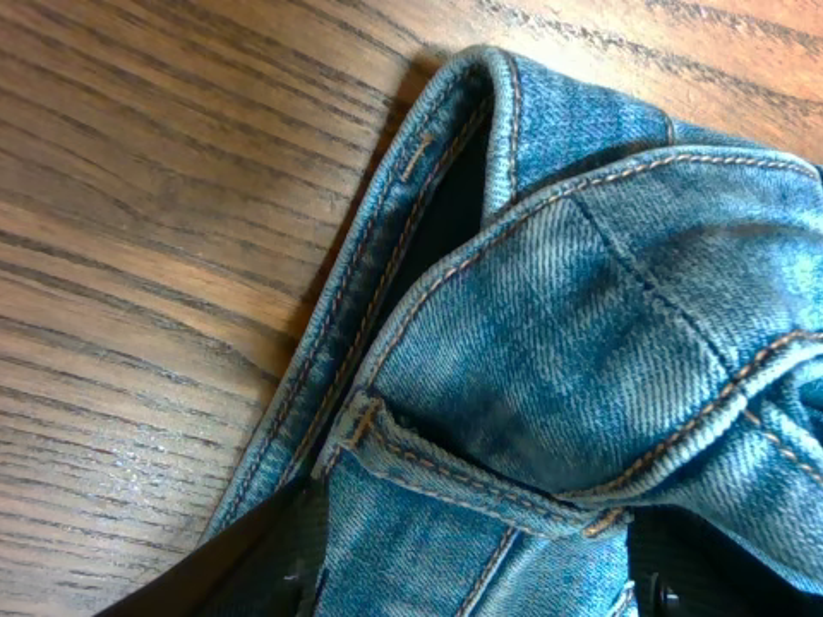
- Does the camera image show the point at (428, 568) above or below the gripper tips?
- below
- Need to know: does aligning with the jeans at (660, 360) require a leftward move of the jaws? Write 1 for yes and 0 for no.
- 0
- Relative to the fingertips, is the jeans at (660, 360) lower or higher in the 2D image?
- higher
